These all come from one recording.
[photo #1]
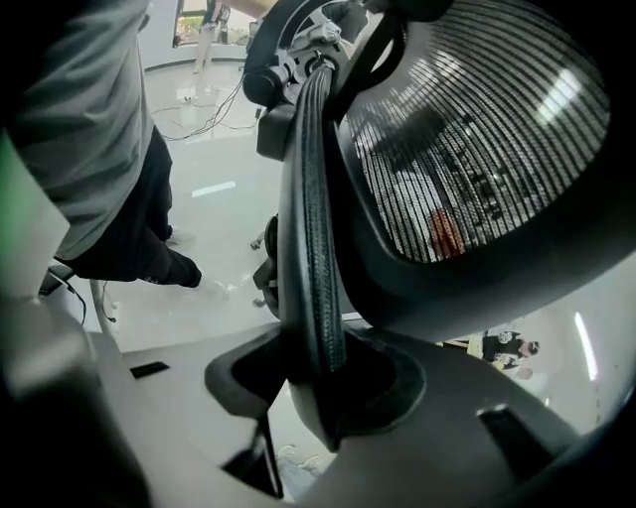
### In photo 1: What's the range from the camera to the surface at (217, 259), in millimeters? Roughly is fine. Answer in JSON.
{"result_mm": 965}

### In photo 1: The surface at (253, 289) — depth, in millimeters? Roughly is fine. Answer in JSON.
{"result_mm": 1005}

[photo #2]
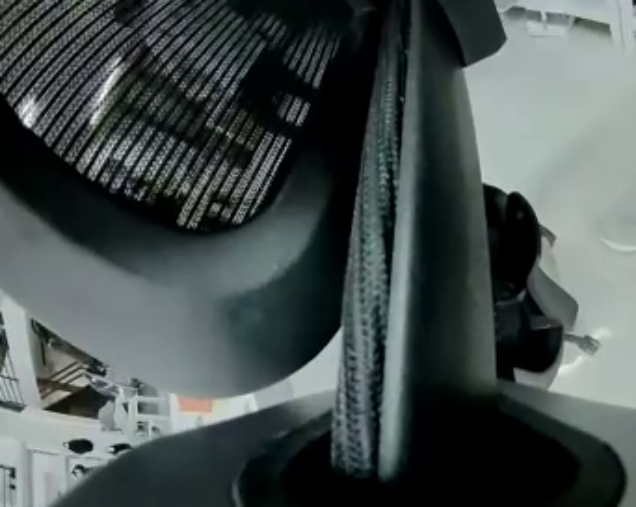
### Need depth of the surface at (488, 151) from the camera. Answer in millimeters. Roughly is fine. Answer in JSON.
{"result_mm": 1086}

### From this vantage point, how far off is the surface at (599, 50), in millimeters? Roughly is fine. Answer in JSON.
{"result_mm": 635}

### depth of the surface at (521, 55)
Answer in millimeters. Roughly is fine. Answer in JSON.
{"result_mm": 964}

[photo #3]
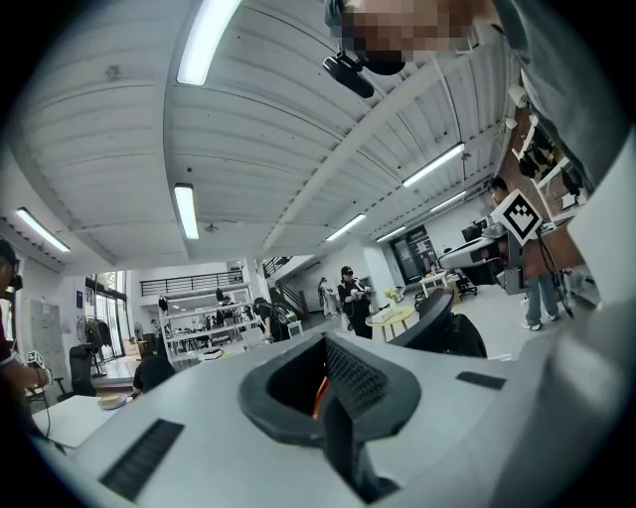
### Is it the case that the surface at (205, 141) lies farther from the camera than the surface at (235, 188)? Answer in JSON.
{"result": false}

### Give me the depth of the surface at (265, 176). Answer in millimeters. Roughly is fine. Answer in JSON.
{"result_mm": 1892}

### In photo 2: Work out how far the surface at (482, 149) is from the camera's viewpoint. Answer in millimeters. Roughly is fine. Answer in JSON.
{"result_mm": 1114}

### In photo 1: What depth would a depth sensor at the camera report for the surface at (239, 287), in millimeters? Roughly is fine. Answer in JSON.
{"result_mm": 970}

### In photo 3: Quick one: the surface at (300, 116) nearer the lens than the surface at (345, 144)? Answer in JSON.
{"result": true}

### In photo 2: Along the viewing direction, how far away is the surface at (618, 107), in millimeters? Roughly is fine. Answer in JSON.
{"result_mm": 597}

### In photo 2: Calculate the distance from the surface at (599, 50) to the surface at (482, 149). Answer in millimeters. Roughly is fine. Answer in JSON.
{"result_mm": 764}

